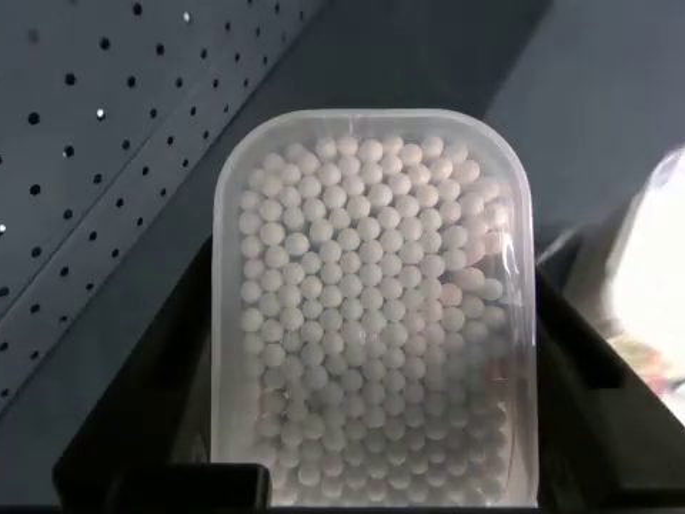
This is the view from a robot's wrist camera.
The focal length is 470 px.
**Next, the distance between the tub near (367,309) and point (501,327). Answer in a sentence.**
The distance from the tub near (367,309) to point (501,327) is 3 cm.

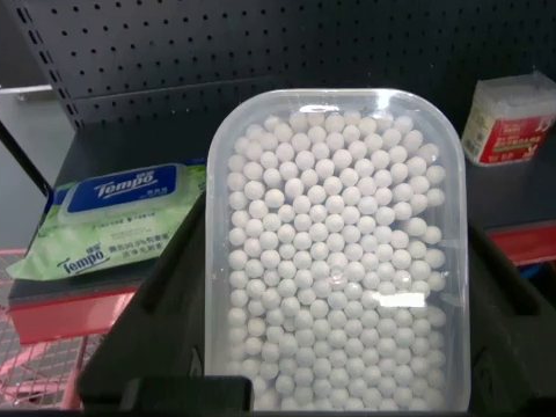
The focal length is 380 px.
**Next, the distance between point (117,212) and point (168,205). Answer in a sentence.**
The distance from point (117,212) to point (168,205) is 4 cm.

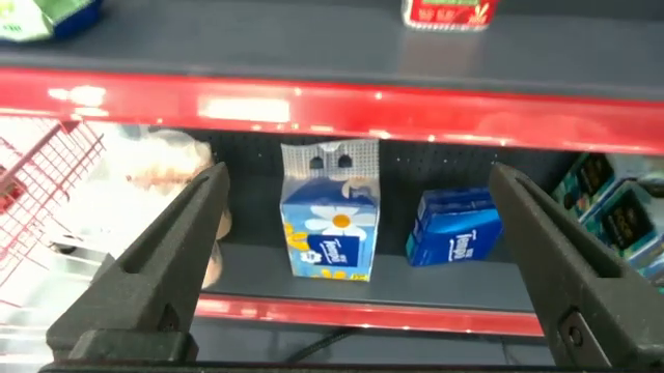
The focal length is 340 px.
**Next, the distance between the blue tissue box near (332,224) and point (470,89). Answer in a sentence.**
The distance from the blue tissue box near (332,224) to point (470,89) is 27 cm.

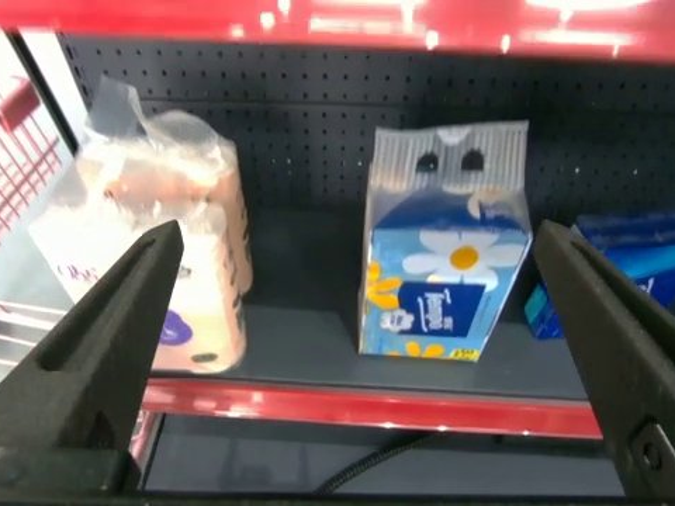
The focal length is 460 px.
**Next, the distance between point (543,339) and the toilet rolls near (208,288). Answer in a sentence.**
The distance from point (543,339) to the toilet rolls near (208,288) is 38 cm.

